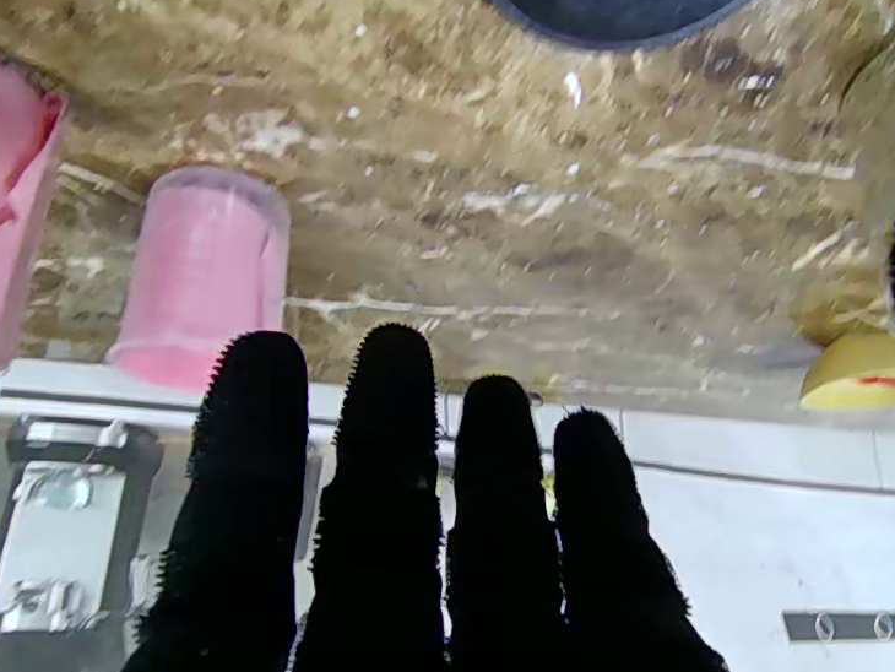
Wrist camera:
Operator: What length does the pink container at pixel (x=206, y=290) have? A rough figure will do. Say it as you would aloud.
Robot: Nine centimetres.
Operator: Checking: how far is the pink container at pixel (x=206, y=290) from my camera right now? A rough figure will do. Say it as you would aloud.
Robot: Twenty-five centimetres.
